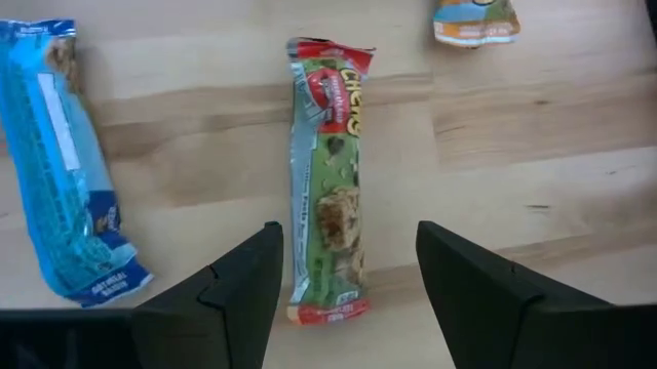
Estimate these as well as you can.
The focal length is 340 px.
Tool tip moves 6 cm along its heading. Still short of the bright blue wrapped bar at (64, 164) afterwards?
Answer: No.
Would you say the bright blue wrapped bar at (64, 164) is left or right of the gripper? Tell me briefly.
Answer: Easy: left.
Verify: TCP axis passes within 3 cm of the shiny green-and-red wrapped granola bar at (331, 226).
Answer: Yes.
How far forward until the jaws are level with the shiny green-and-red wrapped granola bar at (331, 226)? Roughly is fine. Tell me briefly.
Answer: Approximately 3 cm.
